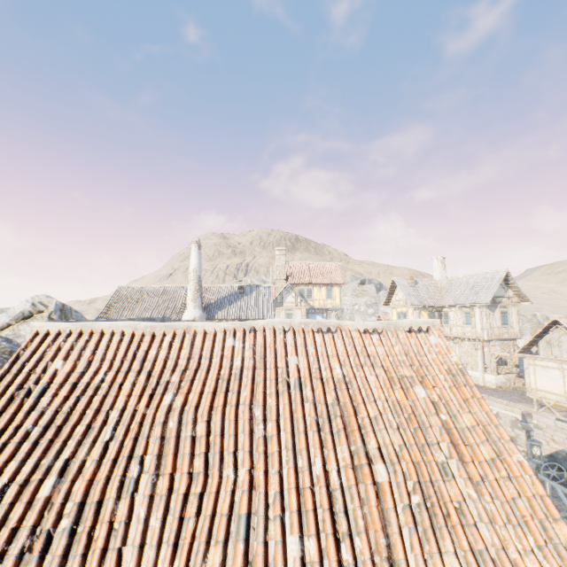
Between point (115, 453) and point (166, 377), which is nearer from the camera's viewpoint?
point (115, 453)

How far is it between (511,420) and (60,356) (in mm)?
24894

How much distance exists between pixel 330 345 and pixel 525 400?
23.2 meters

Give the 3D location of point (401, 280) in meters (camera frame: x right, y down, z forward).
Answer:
(12.56, -0.33, 30.11)

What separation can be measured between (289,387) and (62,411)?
332cm

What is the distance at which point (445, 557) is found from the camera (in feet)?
10.1

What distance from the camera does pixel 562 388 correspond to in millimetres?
19172

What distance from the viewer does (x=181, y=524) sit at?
3168 millimetres

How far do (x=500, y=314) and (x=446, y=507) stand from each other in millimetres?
27268

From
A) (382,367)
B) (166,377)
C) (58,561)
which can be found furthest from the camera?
(382,367)

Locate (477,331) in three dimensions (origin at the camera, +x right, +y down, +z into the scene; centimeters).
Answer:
(1701, 422, 2480)

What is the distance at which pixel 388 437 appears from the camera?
400cm

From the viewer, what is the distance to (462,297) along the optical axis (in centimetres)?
2666

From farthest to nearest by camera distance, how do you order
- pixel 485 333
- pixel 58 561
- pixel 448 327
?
pixel 448 327, pixel 485 333, pixel 58 561

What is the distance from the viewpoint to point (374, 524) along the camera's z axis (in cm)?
325

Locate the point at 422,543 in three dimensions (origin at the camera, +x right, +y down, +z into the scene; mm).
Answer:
(1546, 2900, 3162)

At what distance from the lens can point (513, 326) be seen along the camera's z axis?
81.8 ft

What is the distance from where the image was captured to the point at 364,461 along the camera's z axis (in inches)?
147

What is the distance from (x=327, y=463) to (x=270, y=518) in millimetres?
931

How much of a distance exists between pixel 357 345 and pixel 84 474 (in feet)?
14.6

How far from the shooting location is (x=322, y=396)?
4445mm

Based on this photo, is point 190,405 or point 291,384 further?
point 291,384

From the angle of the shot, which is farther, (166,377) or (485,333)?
(485,333)
